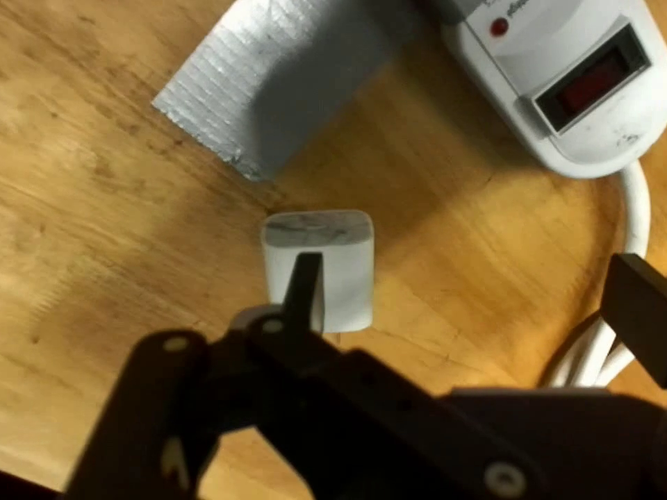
What depth does the camera see pixel [90, 399] at?
About 25.7 cm from the camera.

What depth does the camera see pixel [169, 264] at?
About 21.9 cm from the camera.

What depth does the camera see pixel [26, 57] at?
About 17.3 cm from the camera.

What depth does the camera see pixel [128, 213] at?
About 20.5 cm from the camera.

What depth does the camera see pixel [162, 284] at?
About 22.4 cm from the camera.

What depth does the camera see pixel [447, 349] at?
About 25.3 cm from the camera.

I'd like to know the distance between pixel [162, 284] and pixel [116, 259].
Roughly 2.1 cm.

distance from camera to pixel [116, 259]?
I'd estimate 21.6 cm.

